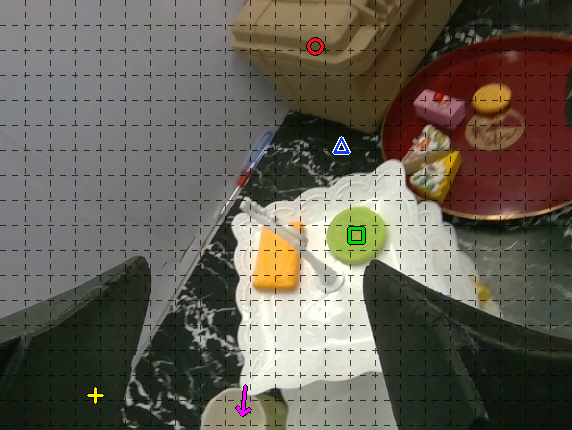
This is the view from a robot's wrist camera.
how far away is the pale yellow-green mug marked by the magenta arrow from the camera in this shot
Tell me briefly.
Somewhere near 45 centimetres.
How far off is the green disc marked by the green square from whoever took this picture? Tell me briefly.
Approximately 28 centimetres.
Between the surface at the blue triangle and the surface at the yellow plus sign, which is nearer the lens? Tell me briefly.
The surface at the yellow plus sign is closest.
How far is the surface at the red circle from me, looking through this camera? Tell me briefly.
Around 50 centimetres.
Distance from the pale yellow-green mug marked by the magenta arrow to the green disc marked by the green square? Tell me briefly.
approx 29 centimetres
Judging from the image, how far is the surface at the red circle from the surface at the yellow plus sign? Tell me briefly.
The distance is about 49 centimetres.
